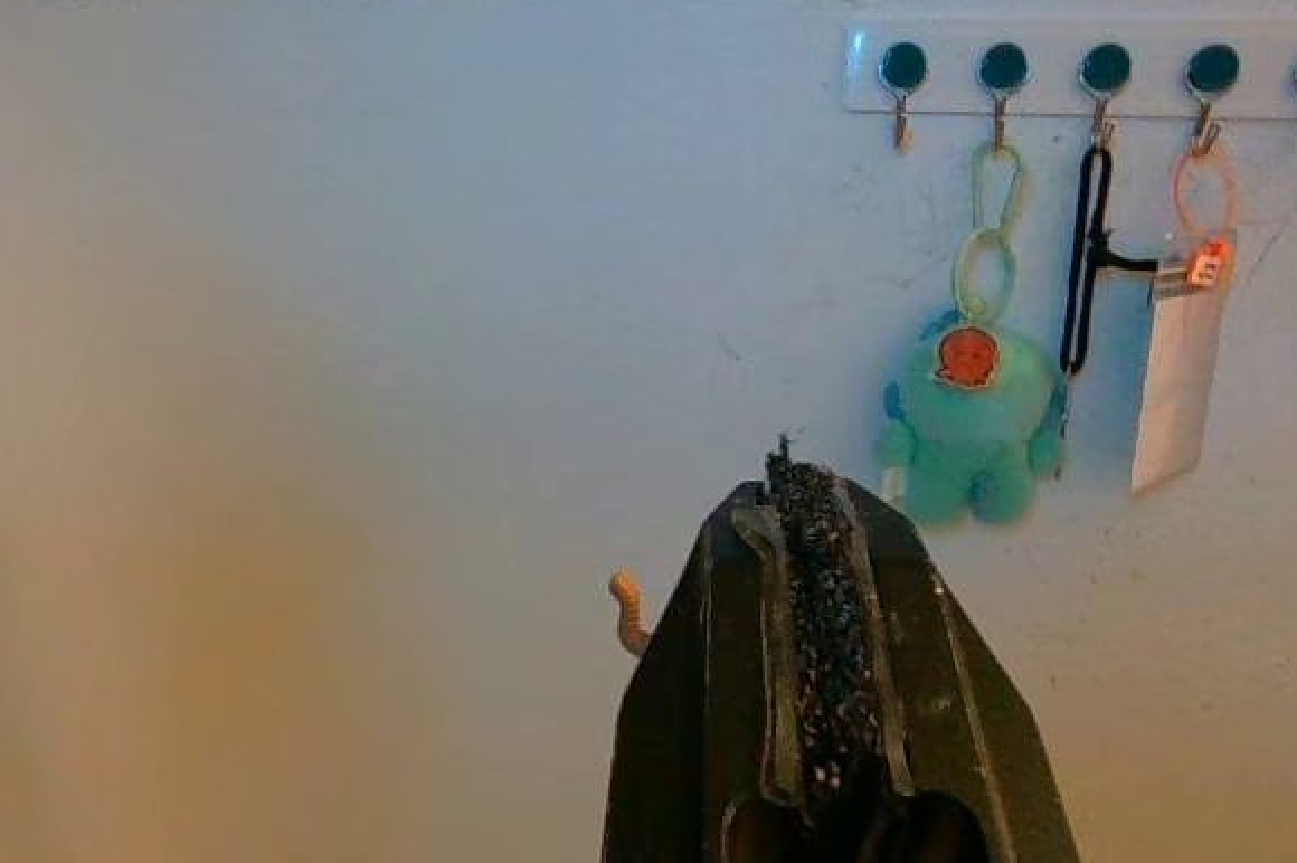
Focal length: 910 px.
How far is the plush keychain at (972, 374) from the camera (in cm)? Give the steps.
Physical span ≈ 13.8 cm
Opposite edges: (972, 157), (972, 515)
Span in pixels = 515 - 157 = 358 px
Distance = focal length · physical span / span in pixels = 910 · 13.8 / 358 = 35.1 cm
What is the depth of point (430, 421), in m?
0.42
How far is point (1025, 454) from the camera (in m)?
0.34
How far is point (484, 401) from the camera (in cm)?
41.0
